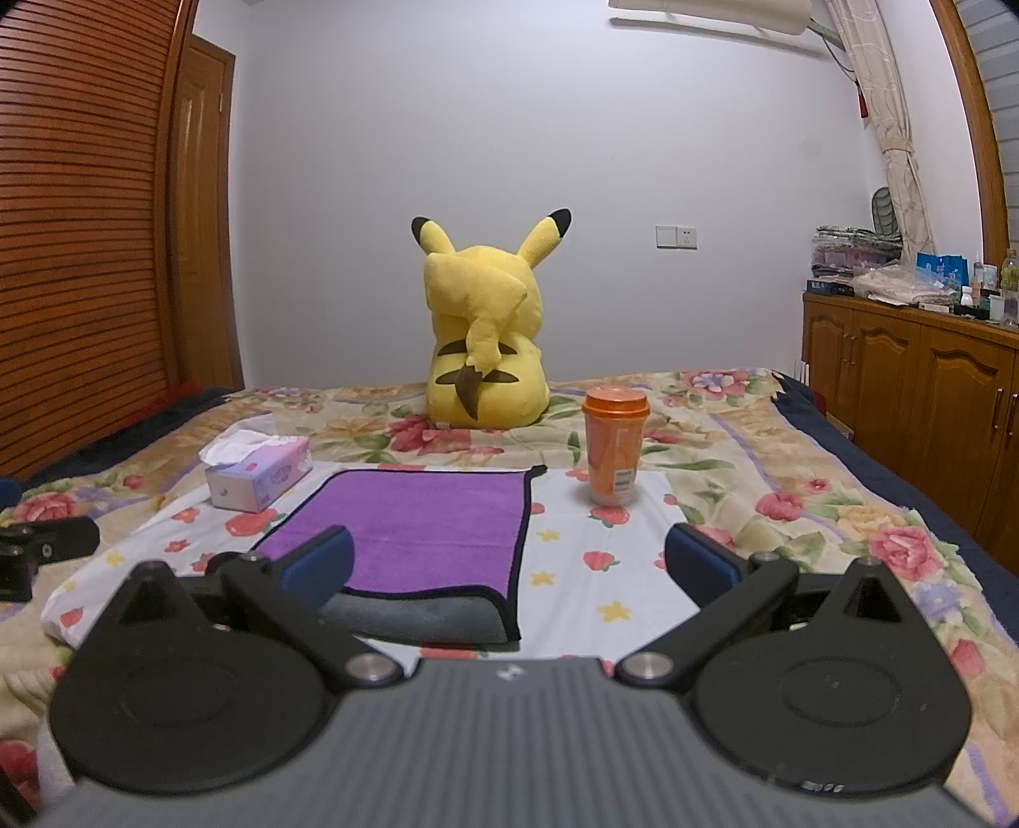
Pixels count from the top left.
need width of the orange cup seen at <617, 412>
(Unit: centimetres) Somewhere near 6.3 centimetres.
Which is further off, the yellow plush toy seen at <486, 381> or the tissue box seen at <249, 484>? The yellow plush toy, I'd say.
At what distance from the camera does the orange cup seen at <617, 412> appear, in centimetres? Estimated at 52.1 centimetres.
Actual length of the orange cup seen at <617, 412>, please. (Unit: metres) It's about 0.143 metres long.
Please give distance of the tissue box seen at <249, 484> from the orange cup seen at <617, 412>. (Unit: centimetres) About 46.1 centimetres, straight-line.
